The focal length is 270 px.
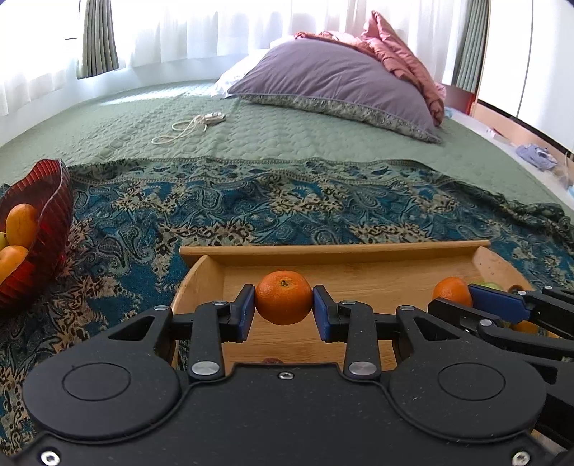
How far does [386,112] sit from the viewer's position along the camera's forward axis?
0.686 m

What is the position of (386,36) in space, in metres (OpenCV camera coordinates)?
(0.388, -0.734, 0.786)

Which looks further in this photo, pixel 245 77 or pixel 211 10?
pixel 211 10

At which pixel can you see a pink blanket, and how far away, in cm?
[401, 60], 76.1 cm

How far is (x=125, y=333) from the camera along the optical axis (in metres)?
0.075

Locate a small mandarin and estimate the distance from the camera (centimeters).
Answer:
(283, 299), 13.7 centimeters

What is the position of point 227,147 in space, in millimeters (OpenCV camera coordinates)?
(-111, -152, 496)

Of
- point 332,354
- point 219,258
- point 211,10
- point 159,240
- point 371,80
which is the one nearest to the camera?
point 332,354

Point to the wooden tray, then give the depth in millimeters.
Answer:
(333,249), 254 millimeters

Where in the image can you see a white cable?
[186, 127]

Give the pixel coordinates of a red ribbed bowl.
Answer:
(43, 215)

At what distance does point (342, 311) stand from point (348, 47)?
1004 mm

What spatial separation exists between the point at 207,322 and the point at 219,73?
59.06 inches

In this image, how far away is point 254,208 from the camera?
33.7 cm

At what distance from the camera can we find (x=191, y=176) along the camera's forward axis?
1.267ft

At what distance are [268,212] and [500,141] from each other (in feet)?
3.960

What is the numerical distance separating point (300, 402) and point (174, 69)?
1606 millimetres

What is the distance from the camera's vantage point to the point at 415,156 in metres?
0.565

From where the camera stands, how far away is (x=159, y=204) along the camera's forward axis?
0.329 meters

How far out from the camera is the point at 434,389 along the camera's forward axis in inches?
1.85

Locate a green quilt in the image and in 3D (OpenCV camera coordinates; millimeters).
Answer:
(287, 128), at (4, -234, 616)

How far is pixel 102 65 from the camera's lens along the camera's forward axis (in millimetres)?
972

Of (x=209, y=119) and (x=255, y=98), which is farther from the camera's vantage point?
(x=255, y=98)
